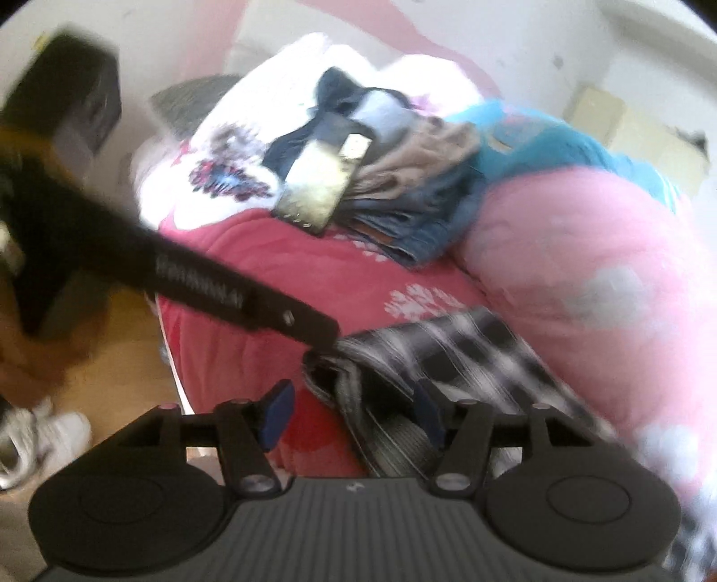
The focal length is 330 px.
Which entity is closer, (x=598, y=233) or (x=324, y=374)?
(x=324, y=374)

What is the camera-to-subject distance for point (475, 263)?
0.457 m

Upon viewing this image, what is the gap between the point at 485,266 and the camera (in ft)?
1.418

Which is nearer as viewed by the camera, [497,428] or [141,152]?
[497,428]

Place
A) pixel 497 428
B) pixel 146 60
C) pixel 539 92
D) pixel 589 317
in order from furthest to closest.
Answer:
pixel 539 92
pixel 146 60
pixel 589 317
pixel 497 428

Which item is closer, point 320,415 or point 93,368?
point 320,415

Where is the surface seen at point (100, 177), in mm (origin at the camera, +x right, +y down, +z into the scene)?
(-671, -342, 644)

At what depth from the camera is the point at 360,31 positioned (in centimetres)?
73.0

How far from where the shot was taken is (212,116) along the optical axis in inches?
16.59

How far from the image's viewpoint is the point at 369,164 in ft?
1.319

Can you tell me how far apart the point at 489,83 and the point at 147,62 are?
1358mm

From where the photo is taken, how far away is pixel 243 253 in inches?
11.99

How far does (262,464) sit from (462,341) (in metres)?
0.266

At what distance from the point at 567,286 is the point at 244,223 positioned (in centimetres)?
36.9

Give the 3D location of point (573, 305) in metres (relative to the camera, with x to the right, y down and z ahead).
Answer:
(0.248, -0.001, 0.325)

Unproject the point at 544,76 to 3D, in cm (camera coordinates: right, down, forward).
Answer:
(108.2, -132.7, 135.6)

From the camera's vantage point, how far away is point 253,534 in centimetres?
4.3

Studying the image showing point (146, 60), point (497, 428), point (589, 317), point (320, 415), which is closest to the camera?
point (497, 428)

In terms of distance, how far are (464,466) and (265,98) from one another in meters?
0.531

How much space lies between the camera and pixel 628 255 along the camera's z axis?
0.291 m

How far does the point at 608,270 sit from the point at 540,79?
1.799 metres

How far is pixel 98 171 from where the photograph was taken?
629 mm

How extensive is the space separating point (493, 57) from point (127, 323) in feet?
5.716
